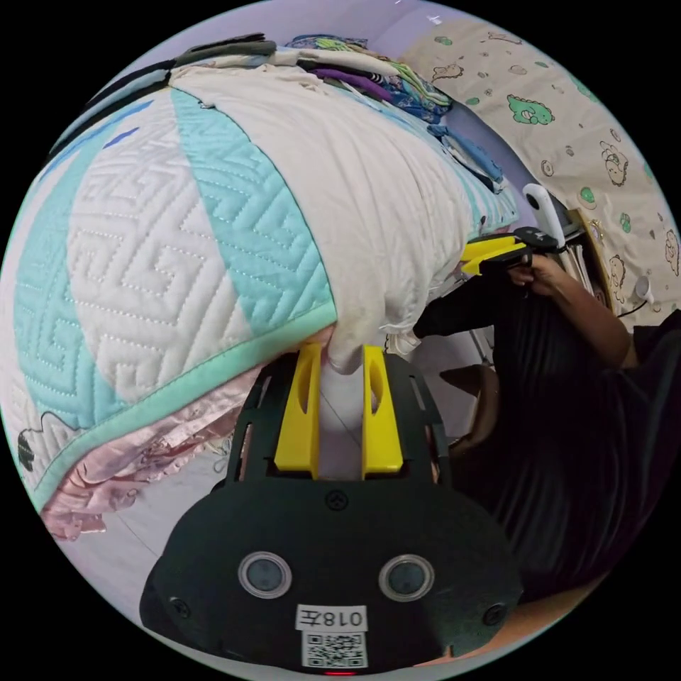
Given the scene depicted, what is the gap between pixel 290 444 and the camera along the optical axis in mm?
68

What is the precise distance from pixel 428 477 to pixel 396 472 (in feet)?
0.04

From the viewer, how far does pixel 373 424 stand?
0.07 m

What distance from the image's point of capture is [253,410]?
0.258 feet

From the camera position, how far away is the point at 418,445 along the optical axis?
67 millimetres

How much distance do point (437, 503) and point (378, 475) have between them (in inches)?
0.90

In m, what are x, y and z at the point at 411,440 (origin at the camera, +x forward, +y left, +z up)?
(0.069, -0.026, -0.036)

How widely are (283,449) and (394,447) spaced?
4.1cm

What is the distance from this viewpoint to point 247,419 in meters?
0.07

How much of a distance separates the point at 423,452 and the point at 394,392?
31 mm

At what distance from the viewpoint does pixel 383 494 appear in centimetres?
4.7

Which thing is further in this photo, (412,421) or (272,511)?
(412,421)

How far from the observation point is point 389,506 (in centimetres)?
4.4

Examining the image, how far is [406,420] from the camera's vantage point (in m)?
0.08

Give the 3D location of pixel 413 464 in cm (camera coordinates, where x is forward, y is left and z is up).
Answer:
(6.0, -2.5, -4.1)

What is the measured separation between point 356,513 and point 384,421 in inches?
1.54

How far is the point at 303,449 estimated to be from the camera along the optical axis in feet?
0.22

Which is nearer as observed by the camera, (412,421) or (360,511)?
(360,511)

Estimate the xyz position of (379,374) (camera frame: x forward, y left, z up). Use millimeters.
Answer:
(100, -19, -14)

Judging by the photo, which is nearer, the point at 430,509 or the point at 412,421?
the point at 430,509
